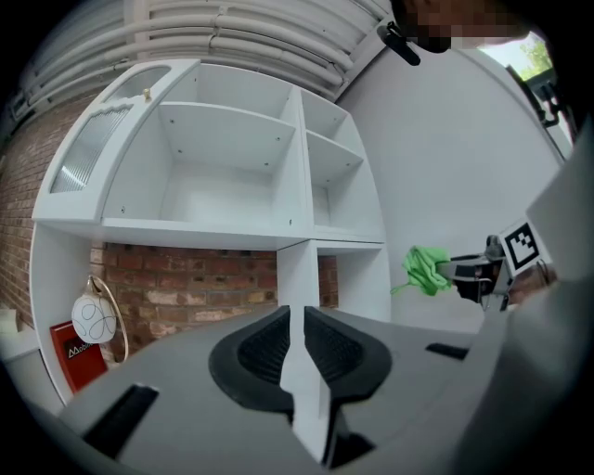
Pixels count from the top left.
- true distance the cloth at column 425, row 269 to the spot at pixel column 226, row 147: 0.618 meters
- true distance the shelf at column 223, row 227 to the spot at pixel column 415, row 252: 0.362 meters
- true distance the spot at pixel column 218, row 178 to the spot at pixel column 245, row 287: 0.420 meters
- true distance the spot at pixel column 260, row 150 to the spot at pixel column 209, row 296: 0.538 meters
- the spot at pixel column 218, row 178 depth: 0.462 meters
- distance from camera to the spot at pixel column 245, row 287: 0.492 meters
